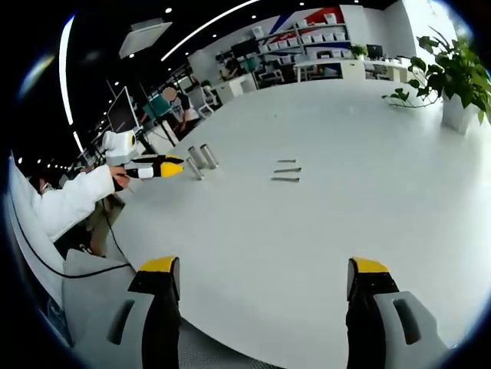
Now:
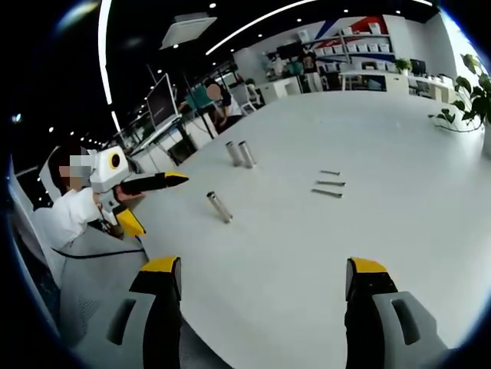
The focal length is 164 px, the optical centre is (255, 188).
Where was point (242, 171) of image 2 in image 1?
[206, 173]
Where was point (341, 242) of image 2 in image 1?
[305, 220]
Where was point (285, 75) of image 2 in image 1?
[240, 73]
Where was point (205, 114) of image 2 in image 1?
[164, 121]
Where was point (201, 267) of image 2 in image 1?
[185, 267]
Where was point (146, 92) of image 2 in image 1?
[106, 107]
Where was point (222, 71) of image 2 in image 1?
[178, 76]
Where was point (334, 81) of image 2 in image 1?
[290, 73]
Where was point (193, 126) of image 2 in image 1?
[154, 135]
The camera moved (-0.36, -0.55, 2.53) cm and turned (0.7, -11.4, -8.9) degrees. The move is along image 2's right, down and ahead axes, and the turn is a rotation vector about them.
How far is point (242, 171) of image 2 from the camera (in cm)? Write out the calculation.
In image 1: (206, 173)
Lens distortion: small
Corrected for the turn = (206, 173) rotated by (-0.7, 11.4, 8.9) degrees = (242, 171)
Shift in x = 242 - 242 = 0 px, too small to triangulate
Estimated depth ≈ 39.0 cm
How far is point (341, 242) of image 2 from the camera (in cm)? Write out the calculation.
In image 1: (305, 220)
Lens distortion: too large to triangulate
Estimated depth ≈ 17.2 cm
